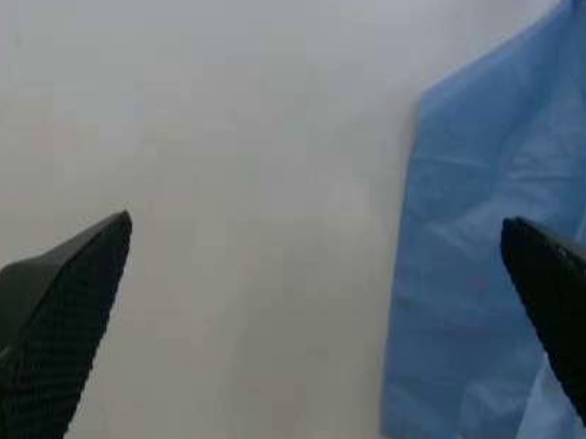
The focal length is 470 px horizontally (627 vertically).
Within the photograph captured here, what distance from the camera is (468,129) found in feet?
1.654

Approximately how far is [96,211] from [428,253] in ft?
1.282

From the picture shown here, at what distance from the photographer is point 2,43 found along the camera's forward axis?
51.3 centimetres

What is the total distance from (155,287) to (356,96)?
294 mm

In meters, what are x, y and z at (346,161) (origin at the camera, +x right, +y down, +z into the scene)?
(0.061, -0.049, 0.531)

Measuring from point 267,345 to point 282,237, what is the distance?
10.7 centimetres

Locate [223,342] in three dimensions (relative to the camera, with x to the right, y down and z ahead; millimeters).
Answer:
(-87, 115, 580)

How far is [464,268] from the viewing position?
1.741 ft

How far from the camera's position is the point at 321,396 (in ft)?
1.943

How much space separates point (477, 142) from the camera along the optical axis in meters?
0.508

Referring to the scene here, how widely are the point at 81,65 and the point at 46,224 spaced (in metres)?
0.153

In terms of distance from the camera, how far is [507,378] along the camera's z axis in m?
0.534

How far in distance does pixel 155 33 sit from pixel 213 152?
115 millimetres

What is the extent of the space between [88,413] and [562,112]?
62.4 centimetres

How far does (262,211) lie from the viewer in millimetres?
545

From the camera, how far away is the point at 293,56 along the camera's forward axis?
1.671 feet

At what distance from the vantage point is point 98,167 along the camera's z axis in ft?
1.769

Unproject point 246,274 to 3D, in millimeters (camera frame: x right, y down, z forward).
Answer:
(-56, 50, 561)
